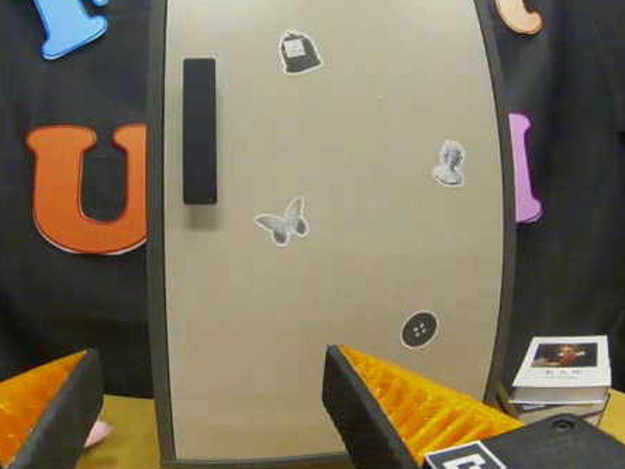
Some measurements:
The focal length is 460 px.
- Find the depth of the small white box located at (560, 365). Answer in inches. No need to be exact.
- 26 inches
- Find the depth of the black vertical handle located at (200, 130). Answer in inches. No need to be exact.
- 14 inches
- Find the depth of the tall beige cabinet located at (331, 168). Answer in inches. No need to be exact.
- 16 inches
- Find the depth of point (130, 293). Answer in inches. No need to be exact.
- 34 inches
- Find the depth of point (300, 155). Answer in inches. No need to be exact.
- 16 inches
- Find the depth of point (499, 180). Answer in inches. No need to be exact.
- 18 inches
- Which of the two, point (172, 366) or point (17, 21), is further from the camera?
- point (17, 21)
